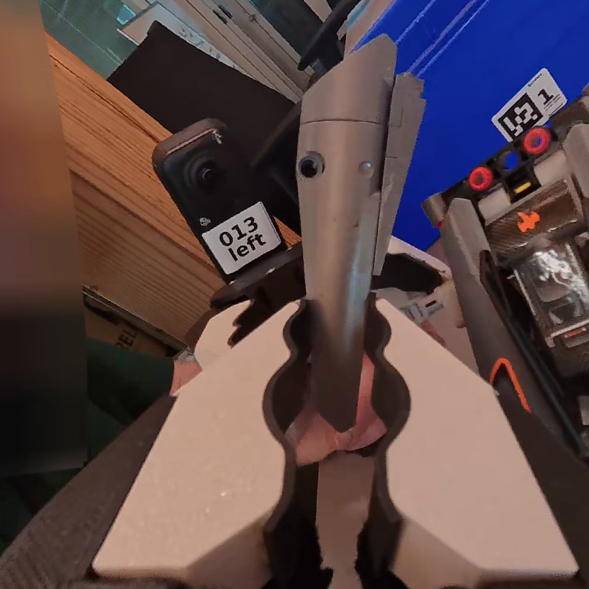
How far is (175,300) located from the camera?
0.645 meters

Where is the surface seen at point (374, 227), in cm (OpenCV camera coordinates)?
(2.3, -1.7, 13.1)

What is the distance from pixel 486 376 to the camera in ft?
0.424

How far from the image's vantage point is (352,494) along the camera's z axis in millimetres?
275

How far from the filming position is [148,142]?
63.1 cm

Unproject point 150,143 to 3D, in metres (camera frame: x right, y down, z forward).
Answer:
(-0.175, -0.181, 0.631)

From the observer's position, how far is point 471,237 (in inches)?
4.96

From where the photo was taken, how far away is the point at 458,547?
6.0 cm

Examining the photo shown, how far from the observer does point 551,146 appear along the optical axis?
11.6 centimetres

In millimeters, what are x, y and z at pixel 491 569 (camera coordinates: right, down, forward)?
(27, 37, 57)

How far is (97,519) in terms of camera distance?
0.069 metres

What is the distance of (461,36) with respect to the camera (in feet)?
0.904
